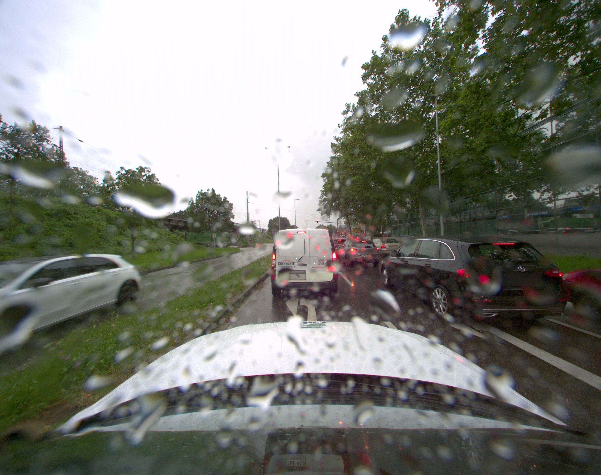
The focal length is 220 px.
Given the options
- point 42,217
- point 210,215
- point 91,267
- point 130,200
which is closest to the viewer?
point 91,267

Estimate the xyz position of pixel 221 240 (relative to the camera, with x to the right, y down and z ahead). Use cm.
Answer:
(-1994, 94, 5365)

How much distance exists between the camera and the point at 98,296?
4989 mm

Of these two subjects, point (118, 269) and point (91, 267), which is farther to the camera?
point (118, 269)

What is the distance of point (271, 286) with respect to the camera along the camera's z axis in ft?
18.1

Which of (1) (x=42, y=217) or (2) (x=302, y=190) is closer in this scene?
(2) (x=302, y=190)

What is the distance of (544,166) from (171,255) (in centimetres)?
3638

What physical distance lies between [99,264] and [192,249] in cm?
2717

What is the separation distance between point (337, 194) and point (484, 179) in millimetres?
18671

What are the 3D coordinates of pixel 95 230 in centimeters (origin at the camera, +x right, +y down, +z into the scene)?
(-1994, -53, 2147)

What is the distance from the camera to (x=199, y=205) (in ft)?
111

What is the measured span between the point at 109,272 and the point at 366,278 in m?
9.91

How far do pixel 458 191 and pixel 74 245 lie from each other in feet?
95.4

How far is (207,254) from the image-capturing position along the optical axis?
23085 millimetres

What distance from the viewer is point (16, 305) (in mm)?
3630

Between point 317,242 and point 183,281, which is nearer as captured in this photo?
point 317,242

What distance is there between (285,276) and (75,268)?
17.2 feet

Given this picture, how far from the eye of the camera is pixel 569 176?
2131cm

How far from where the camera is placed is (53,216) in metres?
20.3

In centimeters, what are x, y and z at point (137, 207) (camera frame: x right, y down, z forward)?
(-1366, -230, 1837)

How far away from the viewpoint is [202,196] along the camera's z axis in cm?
3146

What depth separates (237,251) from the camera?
32156mm

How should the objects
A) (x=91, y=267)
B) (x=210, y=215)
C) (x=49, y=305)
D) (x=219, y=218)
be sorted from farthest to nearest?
(x=210, y=215) → (x=219, y=218) → (x=91, y=267) → (x=49, y=305)
